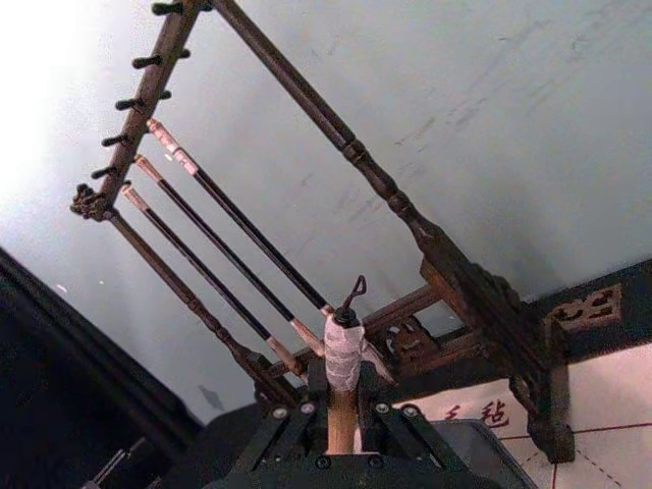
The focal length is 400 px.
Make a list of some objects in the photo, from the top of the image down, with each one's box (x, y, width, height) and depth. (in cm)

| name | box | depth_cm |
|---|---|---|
| dark wooden brush rack | [71, 0, 580, 463] | 25.4 |
| white calligraphy felt mat | [395, 345, 257, 144] | 22.7 |

